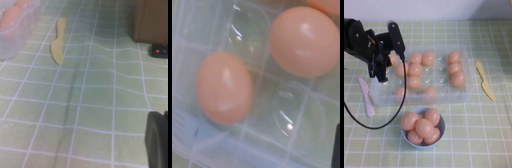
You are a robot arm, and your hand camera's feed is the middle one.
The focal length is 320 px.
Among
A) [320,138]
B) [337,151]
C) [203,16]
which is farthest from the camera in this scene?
[203,16]

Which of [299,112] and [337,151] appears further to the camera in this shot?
[299,112]

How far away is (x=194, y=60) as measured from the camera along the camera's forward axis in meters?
0.274

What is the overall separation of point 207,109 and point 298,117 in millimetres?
68

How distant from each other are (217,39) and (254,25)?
3.4 centimetres

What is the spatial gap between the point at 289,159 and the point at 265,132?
27 mm

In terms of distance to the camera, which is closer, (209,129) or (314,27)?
(314,27)

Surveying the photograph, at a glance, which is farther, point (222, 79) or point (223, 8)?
point (223, 8)

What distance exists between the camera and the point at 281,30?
203mm

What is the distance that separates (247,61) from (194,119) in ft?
0.234

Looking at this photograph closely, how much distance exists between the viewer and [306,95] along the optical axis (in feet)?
0.789

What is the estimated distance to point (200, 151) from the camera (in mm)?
283

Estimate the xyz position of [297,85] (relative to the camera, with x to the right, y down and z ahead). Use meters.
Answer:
(0.031, 0.001, 0.243)

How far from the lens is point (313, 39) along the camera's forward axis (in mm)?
198

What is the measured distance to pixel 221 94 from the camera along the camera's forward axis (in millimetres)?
220

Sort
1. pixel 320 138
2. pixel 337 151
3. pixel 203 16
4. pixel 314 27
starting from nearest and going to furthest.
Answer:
pixel 337 151 < pixel 314 27 < pixel 320 138 < pixel 203 16

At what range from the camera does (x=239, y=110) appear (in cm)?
22.4

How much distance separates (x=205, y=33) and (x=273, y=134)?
0.100m

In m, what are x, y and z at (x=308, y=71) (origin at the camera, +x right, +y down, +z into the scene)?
(0.034, -0.008, 0.208)

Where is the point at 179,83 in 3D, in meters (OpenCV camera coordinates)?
(-0.067, 0.000, 0.282)

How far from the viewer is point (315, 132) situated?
239mm

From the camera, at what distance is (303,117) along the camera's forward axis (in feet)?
0.793

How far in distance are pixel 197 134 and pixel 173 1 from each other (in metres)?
0.117
